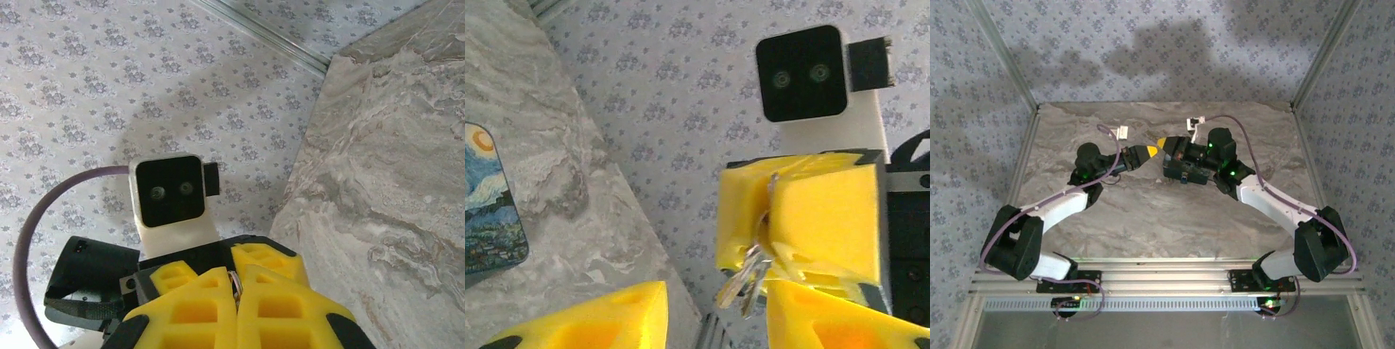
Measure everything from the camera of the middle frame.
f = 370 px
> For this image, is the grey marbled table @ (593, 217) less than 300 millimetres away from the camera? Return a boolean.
False
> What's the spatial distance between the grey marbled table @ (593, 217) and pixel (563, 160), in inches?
3.9 inches
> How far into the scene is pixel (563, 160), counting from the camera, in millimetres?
563 millimetres
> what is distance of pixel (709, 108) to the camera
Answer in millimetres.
736 millimetres
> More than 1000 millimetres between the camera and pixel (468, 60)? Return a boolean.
False
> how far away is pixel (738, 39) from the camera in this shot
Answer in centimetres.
70.5 centimetres
